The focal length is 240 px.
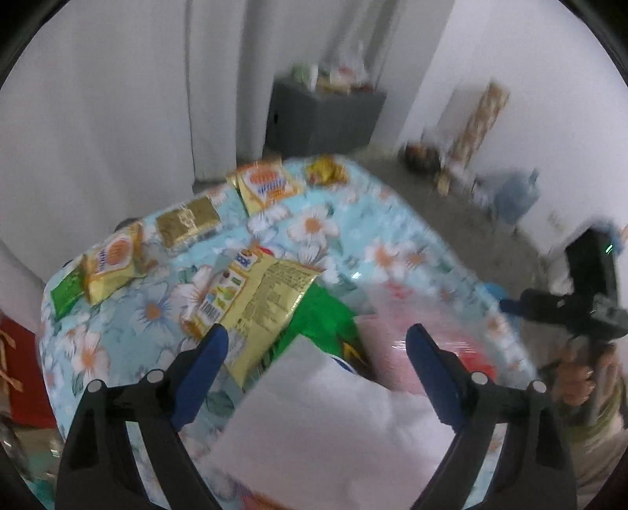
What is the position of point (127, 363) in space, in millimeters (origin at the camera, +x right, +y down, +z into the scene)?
(-183, 97, 169)

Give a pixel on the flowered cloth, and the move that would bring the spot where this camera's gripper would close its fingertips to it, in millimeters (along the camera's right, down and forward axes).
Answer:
(314, 228), offset (0, -78, 157)

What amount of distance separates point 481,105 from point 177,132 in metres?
1.710

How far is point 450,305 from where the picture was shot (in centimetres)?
27.6

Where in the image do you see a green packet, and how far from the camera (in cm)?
(322, 318), 19.1 cm

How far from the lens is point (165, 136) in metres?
0.690

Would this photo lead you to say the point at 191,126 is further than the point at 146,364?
Yes

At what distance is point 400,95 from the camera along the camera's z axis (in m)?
1.104

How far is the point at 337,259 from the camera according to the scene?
0.899ft

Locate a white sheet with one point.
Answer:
(325,428)

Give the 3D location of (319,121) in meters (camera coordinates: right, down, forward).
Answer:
(0.022, -0.618, 0.911)

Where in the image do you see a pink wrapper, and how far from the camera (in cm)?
(388,349), 16.5 cm

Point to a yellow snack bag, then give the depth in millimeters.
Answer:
[259,298], 187 millimeters

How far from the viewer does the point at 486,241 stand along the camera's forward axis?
1.159m

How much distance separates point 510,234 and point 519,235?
0.174 metres

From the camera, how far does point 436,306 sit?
0.892 feet

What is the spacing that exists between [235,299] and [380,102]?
1.343m

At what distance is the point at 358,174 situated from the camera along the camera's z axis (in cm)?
39.0

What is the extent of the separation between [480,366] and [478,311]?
136 millimetres

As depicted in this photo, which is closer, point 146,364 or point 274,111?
point 146,364

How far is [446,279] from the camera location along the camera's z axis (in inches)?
11.74

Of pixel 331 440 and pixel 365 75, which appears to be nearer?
pixel 331 440
